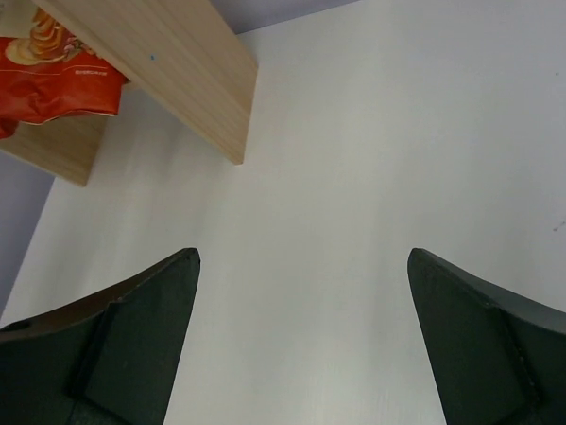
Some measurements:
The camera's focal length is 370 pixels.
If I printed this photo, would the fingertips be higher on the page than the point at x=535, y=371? yes
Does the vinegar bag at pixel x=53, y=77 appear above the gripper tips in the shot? yes
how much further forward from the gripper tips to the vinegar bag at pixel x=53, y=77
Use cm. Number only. 29.3
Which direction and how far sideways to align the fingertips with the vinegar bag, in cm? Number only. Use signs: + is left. 27.8
